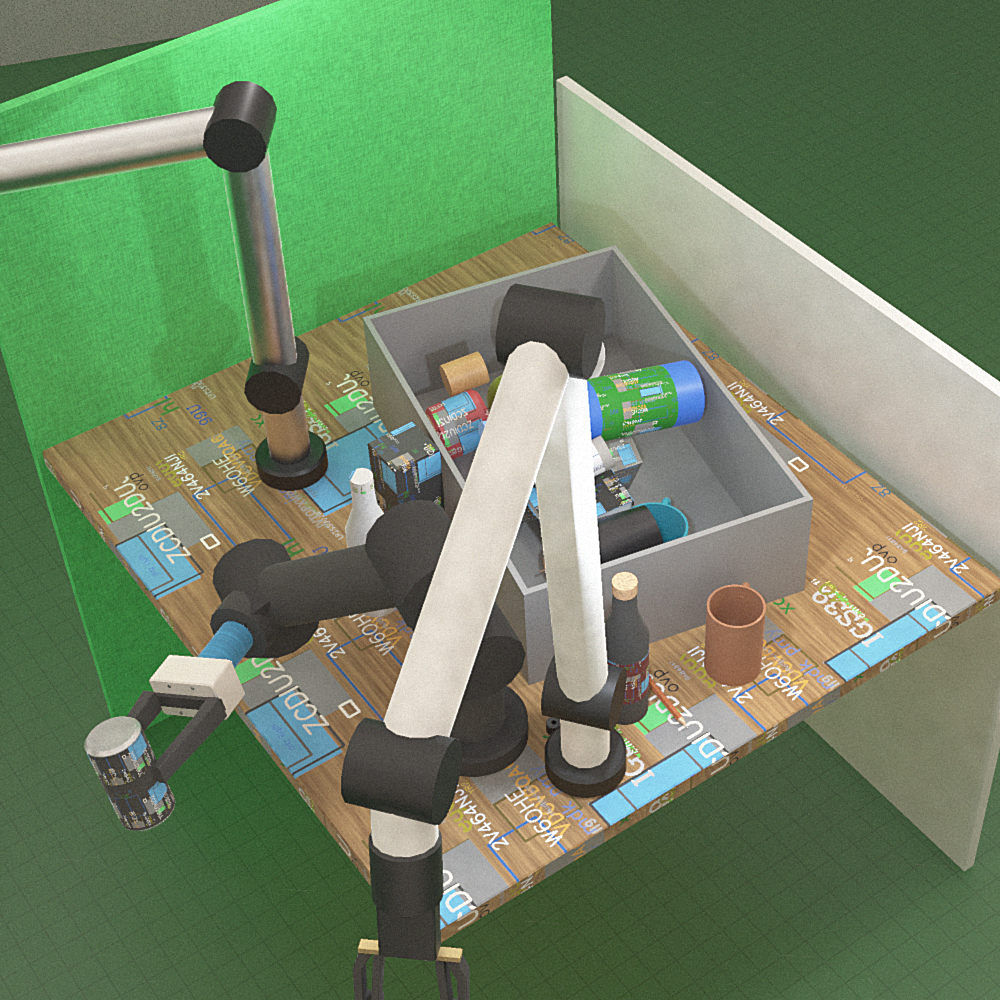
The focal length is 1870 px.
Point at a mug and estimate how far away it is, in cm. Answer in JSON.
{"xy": [734, 634], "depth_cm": 232.0}
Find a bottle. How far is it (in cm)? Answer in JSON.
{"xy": [628, 646], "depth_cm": 225.2}
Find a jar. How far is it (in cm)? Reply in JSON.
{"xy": [458, 422], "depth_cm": 264.3}
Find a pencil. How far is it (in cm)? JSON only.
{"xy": [666, 702], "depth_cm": 236.3}
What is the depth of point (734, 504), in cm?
262.1
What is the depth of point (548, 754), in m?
2.28
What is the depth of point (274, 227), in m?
2.41
